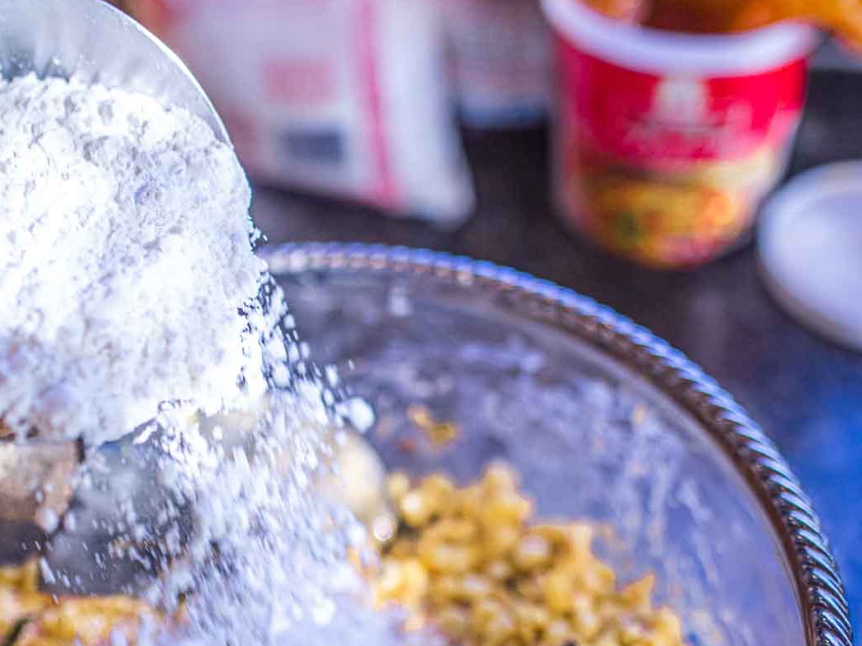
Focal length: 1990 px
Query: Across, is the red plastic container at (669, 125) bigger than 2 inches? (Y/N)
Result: Y.
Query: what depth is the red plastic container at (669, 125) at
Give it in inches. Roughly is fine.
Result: ~26 inches.
